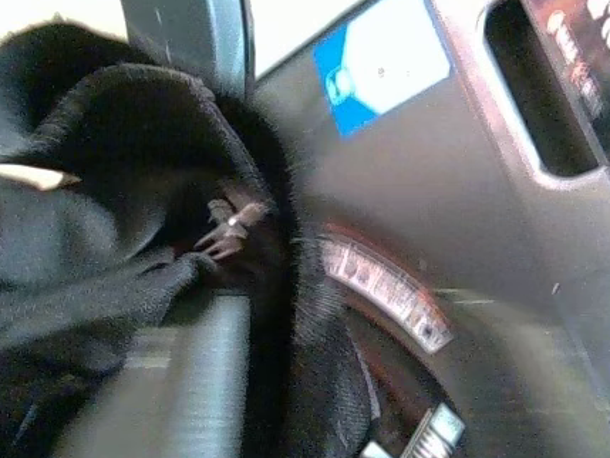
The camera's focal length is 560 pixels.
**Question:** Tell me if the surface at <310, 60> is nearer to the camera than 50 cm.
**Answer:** Yes

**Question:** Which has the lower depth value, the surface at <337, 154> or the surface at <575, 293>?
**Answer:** That's the surface at <575, 293>.

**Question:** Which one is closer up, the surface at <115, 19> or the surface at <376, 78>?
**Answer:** Going with the surface at <115, 19>.

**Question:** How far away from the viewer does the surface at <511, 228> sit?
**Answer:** Somewhere near 26.6 cm.

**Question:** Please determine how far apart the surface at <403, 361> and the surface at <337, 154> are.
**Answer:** Straight line: 12.0 cm.

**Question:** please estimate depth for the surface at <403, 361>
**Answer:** 29.9 cm from the camera.

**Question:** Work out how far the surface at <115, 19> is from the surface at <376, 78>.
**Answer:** It comes to 13.6 cm.

